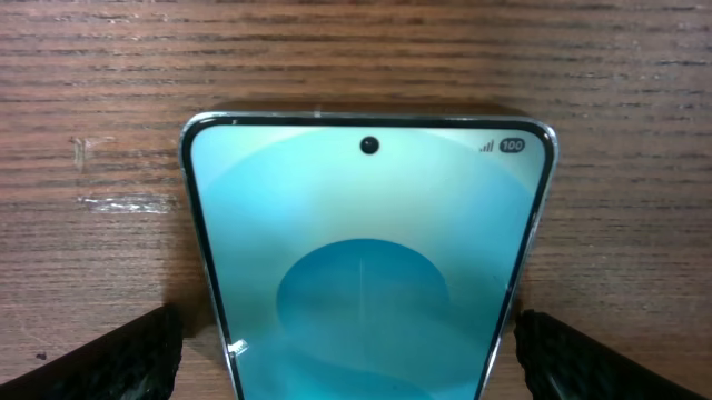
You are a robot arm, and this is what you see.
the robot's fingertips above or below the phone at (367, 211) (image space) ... below
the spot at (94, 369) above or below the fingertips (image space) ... below
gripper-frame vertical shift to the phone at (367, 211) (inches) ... 1.5 up
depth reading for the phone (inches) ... 2.9
